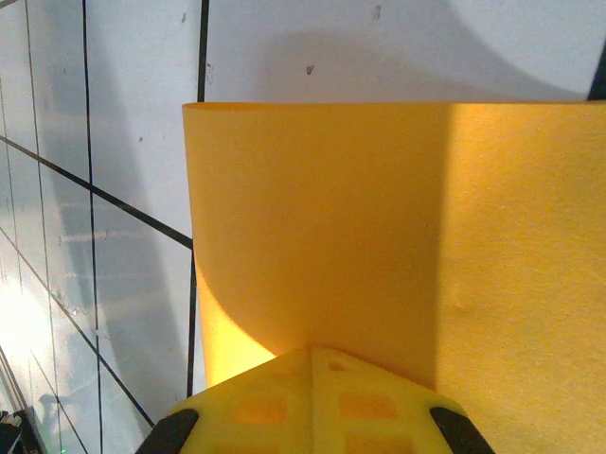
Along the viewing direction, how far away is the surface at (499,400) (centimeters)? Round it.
7 centimeters
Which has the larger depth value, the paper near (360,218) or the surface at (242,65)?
the surface at (242,65)
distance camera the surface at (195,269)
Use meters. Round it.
0.13 meters
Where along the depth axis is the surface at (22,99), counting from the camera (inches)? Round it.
10 inches
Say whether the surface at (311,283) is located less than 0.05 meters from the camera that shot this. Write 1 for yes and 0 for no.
0
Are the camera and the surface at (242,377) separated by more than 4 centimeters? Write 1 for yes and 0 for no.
1
